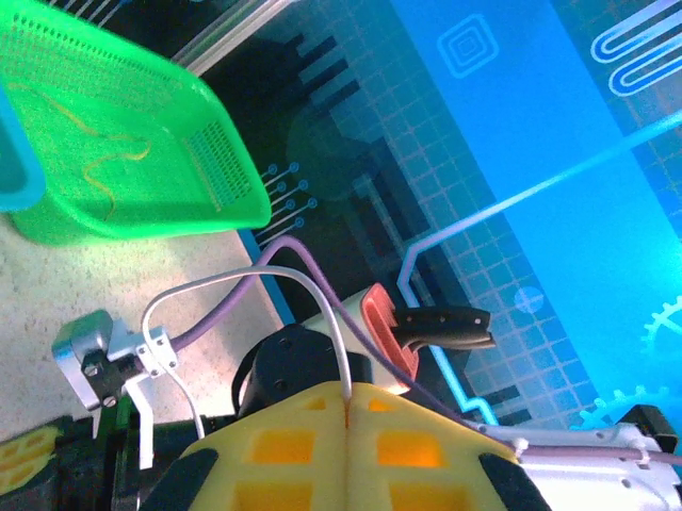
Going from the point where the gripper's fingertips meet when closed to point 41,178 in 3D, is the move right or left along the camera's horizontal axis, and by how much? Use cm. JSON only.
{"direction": "left", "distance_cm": 23.1}

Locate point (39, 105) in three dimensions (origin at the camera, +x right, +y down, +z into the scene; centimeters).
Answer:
(-34.5, -17.1, 47.1)

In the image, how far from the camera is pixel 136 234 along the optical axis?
0.390 metres

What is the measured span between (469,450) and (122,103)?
25.92 inches

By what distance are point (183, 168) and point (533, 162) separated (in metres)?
0.545

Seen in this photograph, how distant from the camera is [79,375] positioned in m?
0.197

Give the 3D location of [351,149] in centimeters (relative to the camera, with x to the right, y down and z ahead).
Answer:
(1.8, -18.2, 71.6)

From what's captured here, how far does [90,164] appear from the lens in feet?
1.637

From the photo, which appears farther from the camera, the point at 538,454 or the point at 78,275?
the point at 78,275

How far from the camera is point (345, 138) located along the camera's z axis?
2.351ft

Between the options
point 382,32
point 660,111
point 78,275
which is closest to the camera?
point 78,275

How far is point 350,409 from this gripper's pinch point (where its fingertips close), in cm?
1.7

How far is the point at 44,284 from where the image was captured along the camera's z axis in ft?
1.279

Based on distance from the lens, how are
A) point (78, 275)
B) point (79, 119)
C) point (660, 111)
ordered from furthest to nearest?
point (660, 111) → point (79, 119) → point (78, 275)

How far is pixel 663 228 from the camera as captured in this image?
0.582m

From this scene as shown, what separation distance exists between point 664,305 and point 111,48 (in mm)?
819

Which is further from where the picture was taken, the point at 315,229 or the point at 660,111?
the point at 315,229

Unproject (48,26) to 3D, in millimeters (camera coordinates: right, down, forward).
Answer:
(-304, -238, 427)

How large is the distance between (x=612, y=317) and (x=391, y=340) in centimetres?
34.8

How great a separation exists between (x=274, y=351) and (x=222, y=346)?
1.206 ft

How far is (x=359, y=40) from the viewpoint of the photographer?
0.687 metres

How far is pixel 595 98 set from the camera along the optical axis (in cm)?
58.8

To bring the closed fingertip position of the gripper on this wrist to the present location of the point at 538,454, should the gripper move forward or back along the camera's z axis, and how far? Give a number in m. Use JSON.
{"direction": "forward", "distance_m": 0.201}

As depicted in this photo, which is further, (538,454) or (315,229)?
(315,229)

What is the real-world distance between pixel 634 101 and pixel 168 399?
716 mm

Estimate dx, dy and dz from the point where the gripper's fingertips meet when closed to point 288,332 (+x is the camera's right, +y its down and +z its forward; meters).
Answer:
(-0.032, 0.011, 0.146)

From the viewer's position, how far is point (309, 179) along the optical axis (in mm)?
746
